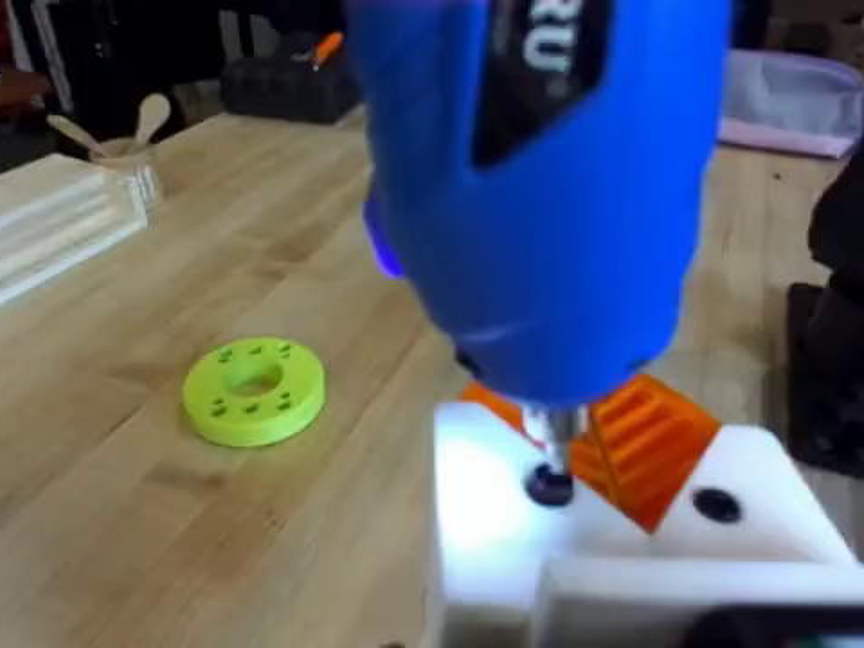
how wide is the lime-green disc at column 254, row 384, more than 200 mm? no
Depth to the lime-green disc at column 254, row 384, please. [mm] around 432 mm
